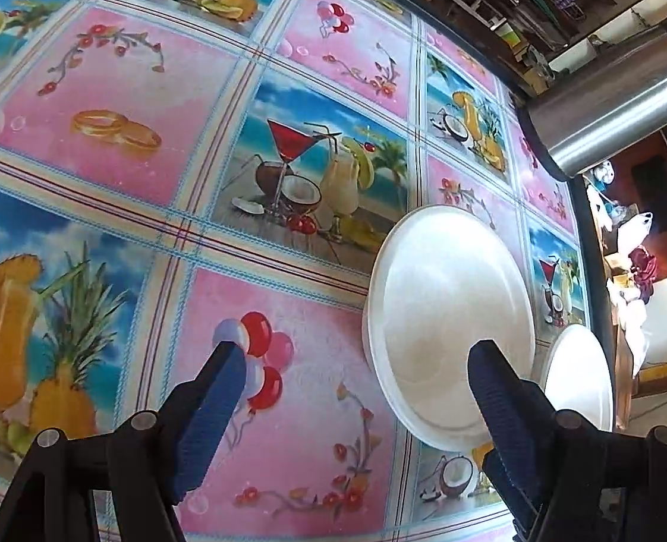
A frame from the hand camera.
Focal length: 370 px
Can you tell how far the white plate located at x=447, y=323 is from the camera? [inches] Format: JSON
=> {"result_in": 9.2}
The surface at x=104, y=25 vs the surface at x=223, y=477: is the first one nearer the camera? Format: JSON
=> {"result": false}
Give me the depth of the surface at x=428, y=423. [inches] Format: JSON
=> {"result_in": 6.2}
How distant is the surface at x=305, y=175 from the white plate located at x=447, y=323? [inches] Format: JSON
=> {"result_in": 5.2}
